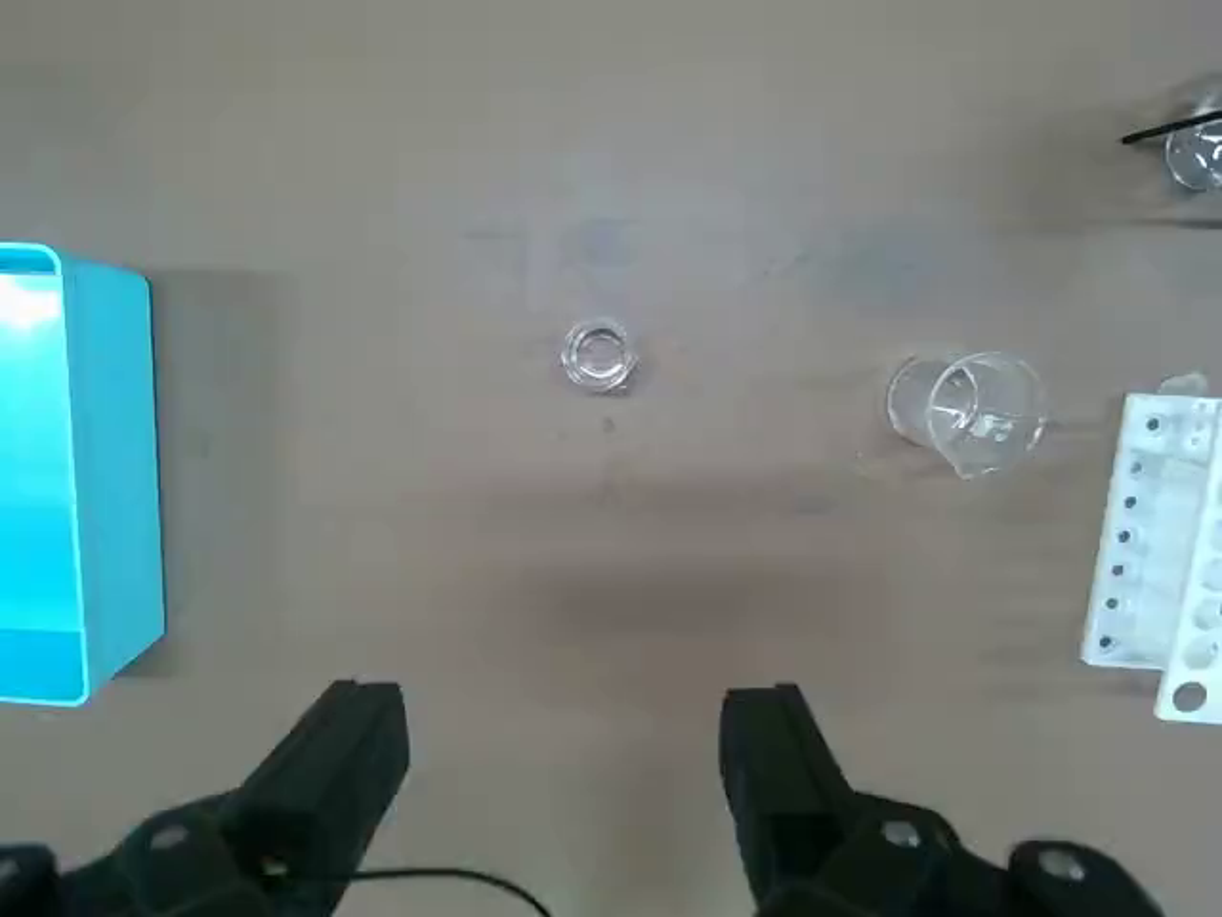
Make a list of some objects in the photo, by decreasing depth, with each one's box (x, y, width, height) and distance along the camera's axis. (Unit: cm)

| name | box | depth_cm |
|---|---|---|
| clear glass beaker | [561, 317, 77, 77] | 57.3 |
| clear glass beaker | [886, 352, 162, 128] | 57.1 |
| blue plastic box | [0, 243, 164, 464] | 52.0 |

